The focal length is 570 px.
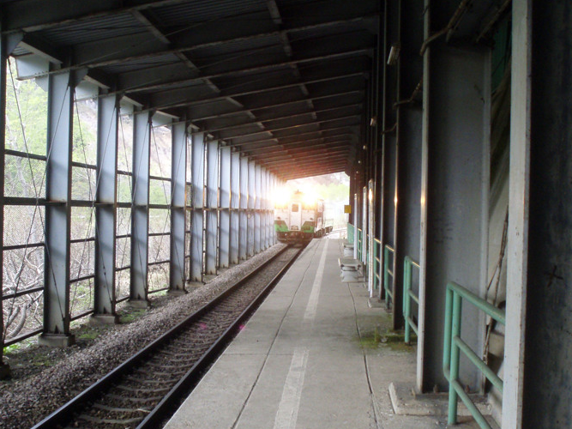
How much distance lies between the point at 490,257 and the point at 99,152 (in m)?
8.71

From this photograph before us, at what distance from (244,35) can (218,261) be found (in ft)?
38.4

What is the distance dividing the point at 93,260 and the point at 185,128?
5.52 metres

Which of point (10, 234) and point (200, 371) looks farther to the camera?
point (10, 234)

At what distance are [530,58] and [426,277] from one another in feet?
10.5

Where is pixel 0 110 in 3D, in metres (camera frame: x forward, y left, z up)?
(7.68, 3.89, 1.42)

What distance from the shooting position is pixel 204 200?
19.0 metres

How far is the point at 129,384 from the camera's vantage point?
717 centimetres

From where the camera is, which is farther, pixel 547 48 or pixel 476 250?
pixel 476 250

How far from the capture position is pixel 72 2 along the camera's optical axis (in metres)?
7.87

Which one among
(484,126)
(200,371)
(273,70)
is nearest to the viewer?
(484,126)

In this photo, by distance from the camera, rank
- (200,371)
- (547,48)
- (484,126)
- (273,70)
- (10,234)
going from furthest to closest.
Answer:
1. (273,70)
2. (10,234)
3. (200,371)
4. (484,126)
5. (547,48)

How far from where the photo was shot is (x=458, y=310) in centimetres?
452

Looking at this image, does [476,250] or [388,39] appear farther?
[388,39]

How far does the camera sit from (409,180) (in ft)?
30.6

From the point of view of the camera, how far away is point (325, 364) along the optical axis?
6603 millimetres

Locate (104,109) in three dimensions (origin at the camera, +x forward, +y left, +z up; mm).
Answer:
(11674, 3735, 2147)

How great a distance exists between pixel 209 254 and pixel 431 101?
1551cm

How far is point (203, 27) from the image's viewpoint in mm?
10329

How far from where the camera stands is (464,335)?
5202 mm

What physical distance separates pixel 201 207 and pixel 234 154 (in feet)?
20.1

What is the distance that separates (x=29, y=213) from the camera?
948cm

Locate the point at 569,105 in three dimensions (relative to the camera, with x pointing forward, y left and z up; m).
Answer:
(2.31, -1.10, 0.42)
